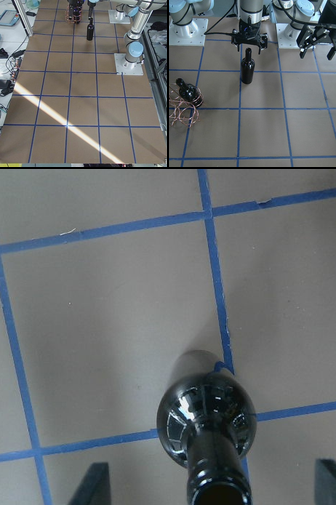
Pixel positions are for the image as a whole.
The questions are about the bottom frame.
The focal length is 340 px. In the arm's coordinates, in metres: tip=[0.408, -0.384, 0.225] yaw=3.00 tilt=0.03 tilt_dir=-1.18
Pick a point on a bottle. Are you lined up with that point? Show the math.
Bottle: pixel (206, 420)
Going straight down, the gripper lands at: (210, 467)
Gap right in the image ~ 0.001 m
Gap up in the image ~ 0.007 m
Image right, in the arm's axes = (cos(yaw), sin(yaw)) = (cos(3.00), sin(3.00)) = (-0.990, 0.141)
Image up, in the arm's axes = (-sin(yaw), cos(yaw)) = (-0.141, -0.990)
Move = gap right * image right + gap up * image up = 0.001 * (-0.990, 0.141) + 0.007 * (-0.141, -0.990) = (-0.002, -0.007) m
Goal = tip + move = (0.408, -0.384) + (-0.002, -0.007) = (0.406, -0.391) m
Distance to move = sqrt((-0.002)**2 + (-0.007)**2) = 0.007 m
Lined up (within 0.02 m)? 0.007 < 0.02, so yes
